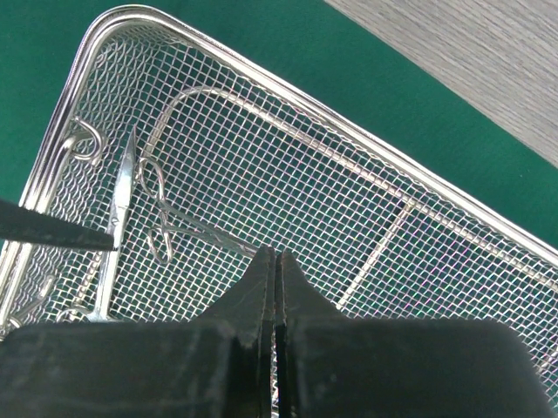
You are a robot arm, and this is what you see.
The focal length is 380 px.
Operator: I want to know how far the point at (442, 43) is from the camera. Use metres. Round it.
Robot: 0.21 m
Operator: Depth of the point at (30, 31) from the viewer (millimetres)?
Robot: 216 mm
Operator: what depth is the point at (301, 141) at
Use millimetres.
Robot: 226 mm
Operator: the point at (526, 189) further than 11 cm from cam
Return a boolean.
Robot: True
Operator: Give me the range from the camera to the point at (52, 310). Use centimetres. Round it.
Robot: 26 cm
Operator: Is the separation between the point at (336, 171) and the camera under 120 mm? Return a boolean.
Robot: False
